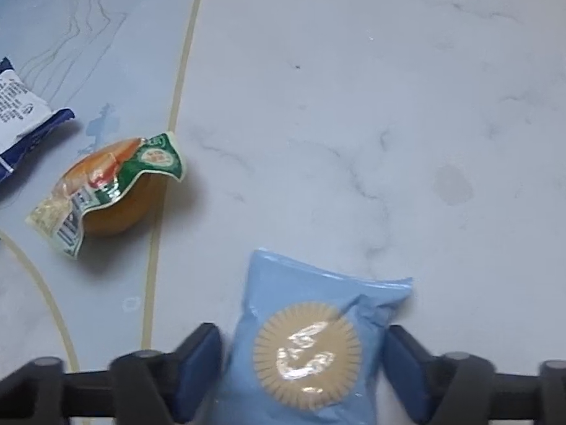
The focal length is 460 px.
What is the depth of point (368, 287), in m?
0.149
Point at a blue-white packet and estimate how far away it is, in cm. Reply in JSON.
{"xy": [274, 411], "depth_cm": 13.0}
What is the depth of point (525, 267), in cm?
18.1
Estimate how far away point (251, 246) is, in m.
0.185
